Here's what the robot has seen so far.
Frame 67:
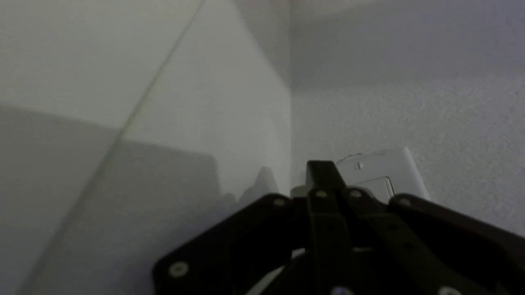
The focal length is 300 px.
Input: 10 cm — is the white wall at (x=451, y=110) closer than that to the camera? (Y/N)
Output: N
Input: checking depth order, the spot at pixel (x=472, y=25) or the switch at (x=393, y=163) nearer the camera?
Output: The switch at (x=393, y=163)
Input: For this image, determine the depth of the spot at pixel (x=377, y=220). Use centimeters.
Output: Approx. 10.1 cm
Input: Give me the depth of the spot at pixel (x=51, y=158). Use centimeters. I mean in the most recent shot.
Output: Approx. 9.1 cm
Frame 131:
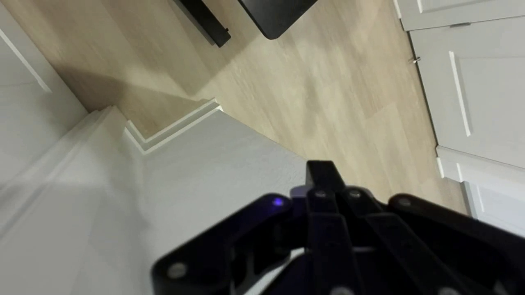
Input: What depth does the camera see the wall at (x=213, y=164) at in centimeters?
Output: Approx. 81.0 cm
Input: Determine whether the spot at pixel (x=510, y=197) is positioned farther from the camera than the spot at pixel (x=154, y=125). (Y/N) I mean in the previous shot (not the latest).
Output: Y
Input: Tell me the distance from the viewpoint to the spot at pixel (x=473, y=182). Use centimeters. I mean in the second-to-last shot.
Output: Approx. 18.7 cm
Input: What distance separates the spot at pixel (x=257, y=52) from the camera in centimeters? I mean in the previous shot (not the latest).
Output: Approx. 29.6 cm
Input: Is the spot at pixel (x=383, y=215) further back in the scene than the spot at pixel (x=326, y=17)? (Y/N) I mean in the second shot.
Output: N
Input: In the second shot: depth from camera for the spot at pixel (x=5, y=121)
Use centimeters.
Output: Approx. 61.5 cm
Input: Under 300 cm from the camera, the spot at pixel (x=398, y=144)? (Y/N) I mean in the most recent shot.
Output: Y
